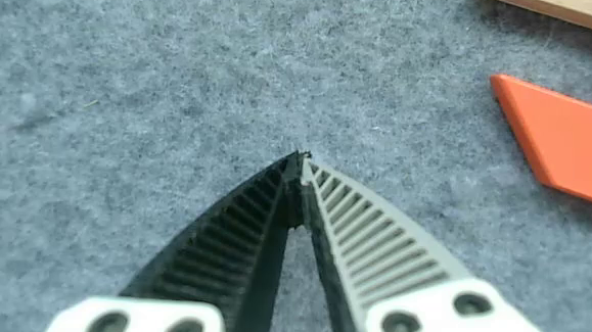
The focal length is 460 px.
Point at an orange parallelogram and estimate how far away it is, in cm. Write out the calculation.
Location: (583, 149)
Edge pixels: (558, 189), (588, 103)
Size in pixels = sqrt((588 - 558)^2 + (189 - 103)^2) = 91 px
True size: about 2.5 cm
Distance = focal length * true size / size in pixels = 460 * 2.5 / 91 = 12.6 cm
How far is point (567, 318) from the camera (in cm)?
13.2
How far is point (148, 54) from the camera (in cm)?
13.7
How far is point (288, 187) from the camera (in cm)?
11.6
